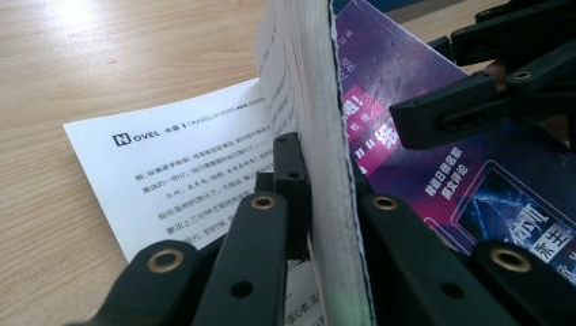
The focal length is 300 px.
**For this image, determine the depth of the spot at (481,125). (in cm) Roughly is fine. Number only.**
11

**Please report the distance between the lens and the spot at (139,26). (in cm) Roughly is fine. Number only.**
20

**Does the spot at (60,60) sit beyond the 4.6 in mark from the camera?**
yes

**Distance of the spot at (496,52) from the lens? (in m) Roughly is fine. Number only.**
0.16

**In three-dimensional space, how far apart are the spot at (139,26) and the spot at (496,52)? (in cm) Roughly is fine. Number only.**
22

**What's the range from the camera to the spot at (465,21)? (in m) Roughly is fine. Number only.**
0.29

